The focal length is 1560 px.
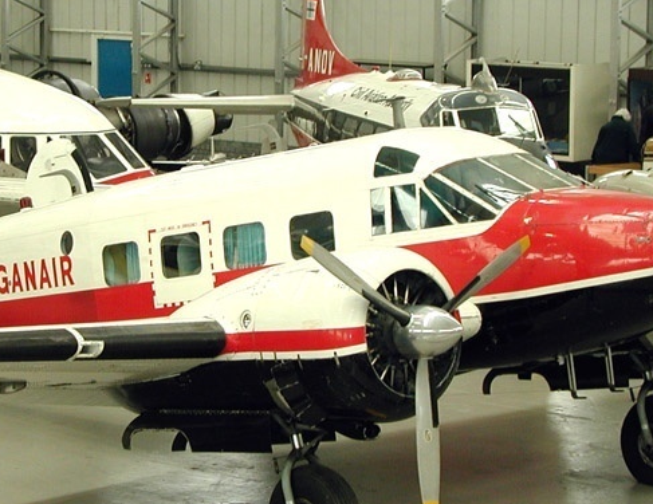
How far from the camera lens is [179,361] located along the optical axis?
33.2 ft

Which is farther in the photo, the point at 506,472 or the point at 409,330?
the point at 506,472

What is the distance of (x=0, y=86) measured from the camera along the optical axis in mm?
19315

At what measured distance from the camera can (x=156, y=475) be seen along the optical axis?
1260cm

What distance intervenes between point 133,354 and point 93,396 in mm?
1371

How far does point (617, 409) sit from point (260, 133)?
2004 centimetres

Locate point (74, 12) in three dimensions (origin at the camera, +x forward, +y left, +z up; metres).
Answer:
(36.95, 6.01, 5.71)

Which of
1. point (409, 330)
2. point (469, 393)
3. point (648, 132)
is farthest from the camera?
point (648, 132)

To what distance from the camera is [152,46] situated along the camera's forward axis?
117 feet

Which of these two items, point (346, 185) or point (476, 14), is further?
point (476, 14)

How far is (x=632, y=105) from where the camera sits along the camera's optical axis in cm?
2805

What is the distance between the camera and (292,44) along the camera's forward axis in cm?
3334

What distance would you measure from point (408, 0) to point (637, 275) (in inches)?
873

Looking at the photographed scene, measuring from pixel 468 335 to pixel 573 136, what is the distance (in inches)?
735

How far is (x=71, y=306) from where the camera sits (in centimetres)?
1208

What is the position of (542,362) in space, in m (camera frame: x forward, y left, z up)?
(11.92, -1.63, -0.84)

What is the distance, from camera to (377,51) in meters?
32.7

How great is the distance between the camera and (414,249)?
1095 centimetres

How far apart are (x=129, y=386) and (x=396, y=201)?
2.30 m

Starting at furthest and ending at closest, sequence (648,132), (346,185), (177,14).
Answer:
(177,14) > (648,132) > (346,185)

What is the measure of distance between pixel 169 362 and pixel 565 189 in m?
3.25

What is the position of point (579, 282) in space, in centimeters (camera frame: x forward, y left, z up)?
(1062, -170, -20)

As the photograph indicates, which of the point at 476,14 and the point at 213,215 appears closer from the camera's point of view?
the point at 213,215
